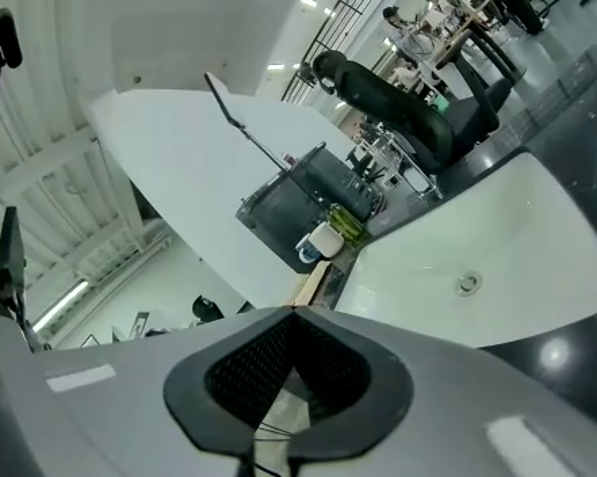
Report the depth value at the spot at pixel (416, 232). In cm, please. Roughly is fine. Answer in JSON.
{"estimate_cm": 44}
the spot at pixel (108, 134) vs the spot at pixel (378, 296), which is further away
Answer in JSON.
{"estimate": "spot at pixel (108, 134)"}
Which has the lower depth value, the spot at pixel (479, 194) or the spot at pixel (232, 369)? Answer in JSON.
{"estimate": "spot at pixel (232, 369)"}
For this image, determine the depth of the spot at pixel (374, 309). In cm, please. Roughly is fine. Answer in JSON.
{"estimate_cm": 46}
